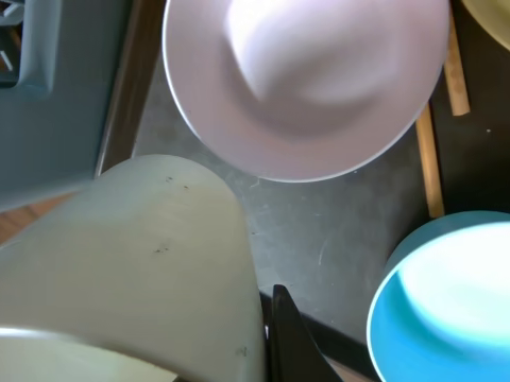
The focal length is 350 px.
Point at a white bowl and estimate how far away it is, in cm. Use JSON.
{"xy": [303, 75], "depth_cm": 18.9}
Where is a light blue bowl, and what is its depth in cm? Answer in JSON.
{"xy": [485, 313], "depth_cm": 19.9}
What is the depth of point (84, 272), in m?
0.062
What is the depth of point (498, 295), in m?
0.194
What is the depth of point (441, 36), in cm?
13.0
